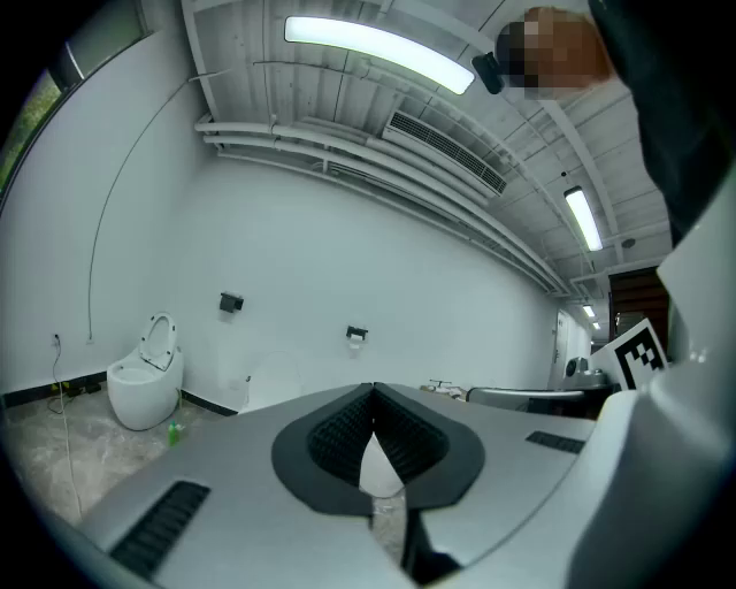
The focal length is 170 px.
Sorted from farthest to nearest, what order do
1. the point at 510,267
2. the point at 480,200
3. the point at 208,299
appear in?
the point at 510,267 → the point at 480,200 → the point at 208,299

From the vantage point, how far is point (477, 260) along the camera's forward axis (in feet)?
6.755

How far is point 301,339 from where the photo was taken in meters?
1.422

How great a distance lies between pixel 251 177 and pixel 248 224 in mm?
603

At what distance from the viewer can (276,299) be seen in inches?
55.15

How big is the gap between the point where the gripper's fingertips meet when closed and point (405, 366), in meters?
1.688

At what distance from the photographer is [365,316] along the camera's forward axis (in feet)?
5.206

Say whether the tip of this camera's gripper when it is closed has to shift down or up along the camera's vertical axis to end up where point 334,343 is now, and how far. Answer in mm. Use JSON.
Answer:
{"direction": "down", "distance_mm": 366}

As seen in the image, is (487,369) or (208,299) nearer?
(208,299)

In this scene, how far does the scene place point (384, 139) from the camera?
121.5 cm

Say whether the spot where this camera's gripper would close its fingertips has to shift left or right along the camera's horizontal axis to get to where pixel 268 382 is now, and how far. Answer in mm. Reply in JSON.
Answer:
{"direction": "left", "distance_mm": 705}

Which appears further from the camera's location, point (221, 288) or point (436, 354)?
point (436, 354)

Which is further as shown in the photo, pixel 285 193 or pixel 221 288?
pixel 285 193

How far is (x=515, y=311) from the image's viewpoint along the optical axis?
7.190 ft

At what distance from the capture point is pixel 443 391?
1.517 m

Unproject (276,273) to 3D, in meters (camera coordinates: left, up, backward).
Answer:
(0.823, 0.204, -1.424)

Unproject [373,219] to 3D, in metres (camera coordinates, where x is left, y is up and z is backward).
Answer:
(-0.038, 0.808, -1.728)

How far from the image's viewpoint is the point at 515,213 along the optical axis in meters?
1.700

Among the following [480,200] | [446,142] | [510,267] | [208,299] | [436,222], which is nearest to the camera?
[446,142]

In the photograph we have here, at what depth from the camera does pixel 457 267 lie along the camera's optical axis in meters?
1.943

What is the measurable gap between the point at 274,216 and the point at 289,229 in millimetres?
211

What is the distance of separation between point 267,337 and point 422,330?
147.1cm

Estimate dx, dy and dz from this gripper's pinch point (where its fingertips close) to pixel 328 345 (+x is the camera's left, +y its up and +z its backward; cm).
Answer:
(37.1, -38.4, -136.6)

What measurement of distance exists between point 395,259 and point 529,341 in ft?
8.914

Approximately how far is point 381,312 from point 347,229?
875 millimetres

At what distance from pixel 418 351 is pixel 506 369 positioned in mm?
1619

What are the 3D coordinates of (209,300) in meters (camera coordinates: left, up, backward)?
(1.430, -0.042, -1.233)
